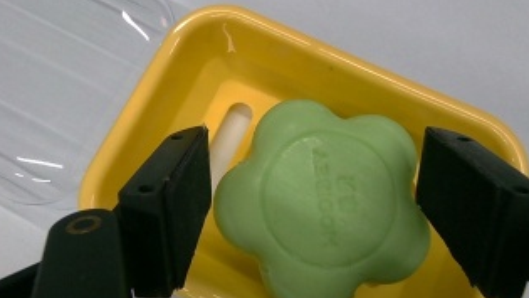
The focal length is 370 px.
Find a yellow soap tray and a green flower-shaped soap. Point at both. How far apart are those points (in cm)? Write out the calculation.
Yellow soap tray: at (235, 64), depth ~ 14.4 cm
Green flower-shaped soap: at (316, 211), depth ~ 10.1 cm
Offset across the image ~ 5.6 cm
Depth offset = 14.4 - 10.1 = 4.3 cm
Total distance = sqrt(offset across the image**2 + depth offset**2) = sqrt(5.6**2 + 4.3**2) = 7.1 cm
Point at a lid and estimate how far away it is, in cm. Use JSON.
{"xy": [47, 32], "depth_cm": 16.3}
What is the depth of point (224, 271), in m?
0.123
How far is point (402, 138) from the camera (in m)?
0.109
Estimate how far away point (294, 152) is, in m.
0.105
